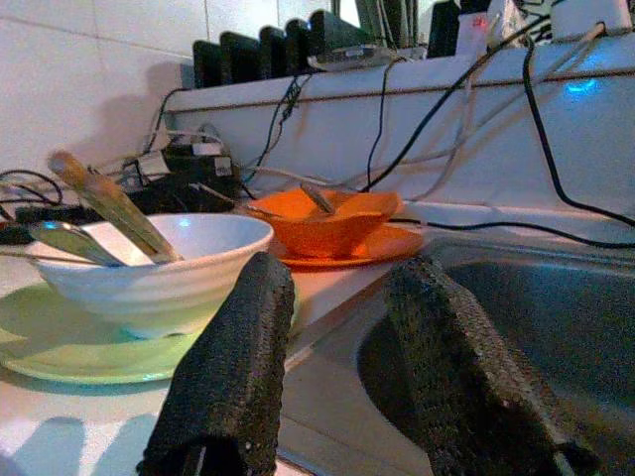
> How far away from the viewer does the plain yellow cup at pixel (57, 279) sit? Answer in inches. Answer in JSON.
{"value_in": null}
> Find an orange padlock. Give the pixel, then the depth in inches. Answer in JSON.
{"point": null, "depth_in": null}
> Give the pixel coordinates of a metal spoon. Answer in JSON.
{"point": [69, 242]}
